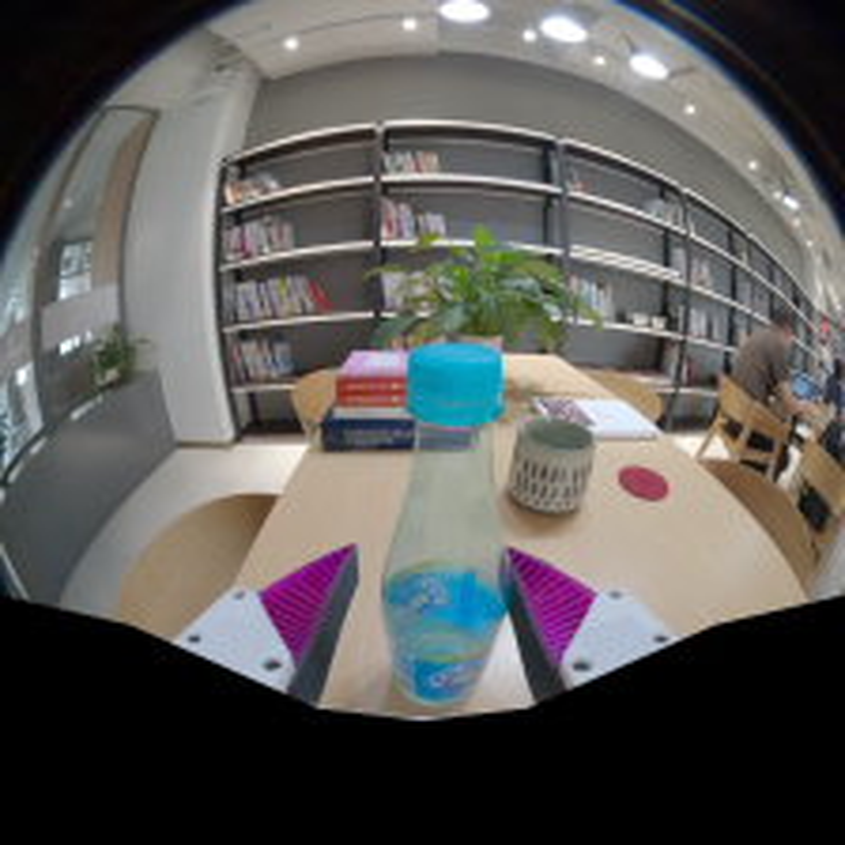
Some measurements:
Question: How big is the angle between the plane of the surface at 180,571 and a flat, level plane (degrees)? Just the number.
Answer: 60

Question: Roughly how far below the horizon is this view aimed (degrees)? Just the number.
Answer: 24

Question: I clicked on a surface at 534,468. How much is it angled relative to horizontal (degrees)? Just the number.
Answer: 88

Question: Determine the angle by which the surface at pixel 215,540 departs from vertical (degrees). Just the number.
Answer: 29

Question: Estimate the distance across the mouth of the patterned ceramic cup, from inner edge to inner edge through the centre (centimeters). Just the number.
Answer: 8.7

